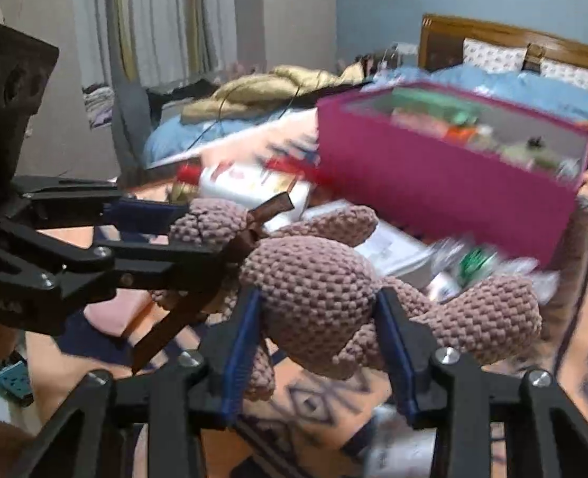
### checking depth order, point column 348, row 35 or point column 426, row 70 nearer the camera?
Point column 426, row 70.

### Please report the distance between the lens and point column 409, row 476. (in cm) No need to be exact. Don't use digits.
Thirteen centimetres.

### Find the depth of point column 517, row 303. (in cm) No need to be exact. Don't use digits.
Ten centimetres.

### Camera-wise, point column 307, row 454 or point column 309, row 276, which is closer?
Point column 309, row 276.

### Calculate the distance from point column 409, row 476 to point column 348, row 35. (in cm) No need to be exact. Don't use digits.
Three hundred ten centimetres.

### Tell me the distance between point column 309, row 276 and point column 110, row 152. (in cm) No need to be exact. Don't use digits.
Two hundred twenty-four centimetres.

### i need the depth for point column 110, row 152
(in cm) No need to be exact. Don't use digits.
One hundred eighty-eight centimetres.

